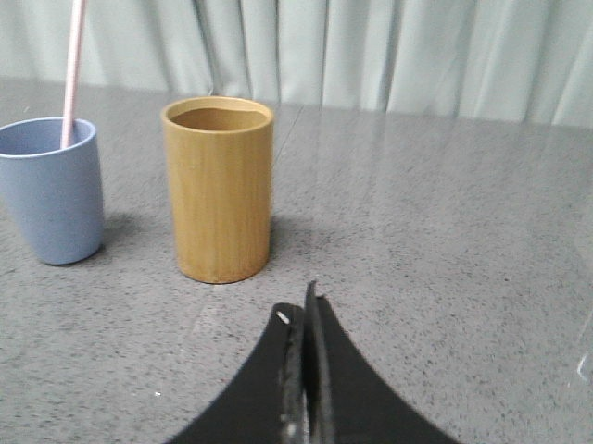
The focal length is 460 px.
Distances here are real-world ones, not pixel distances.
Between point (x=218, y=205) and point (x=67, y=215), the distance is 12.3 centimeters.
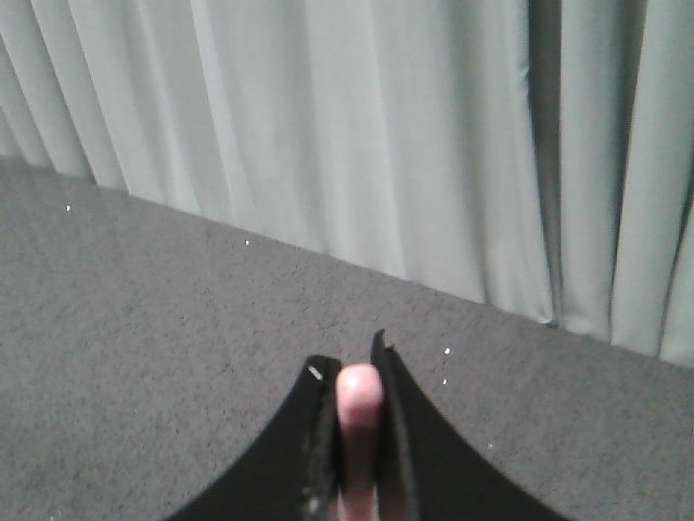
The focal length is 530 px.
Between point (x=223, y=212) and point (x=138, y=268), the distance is 17.0 centimeters.
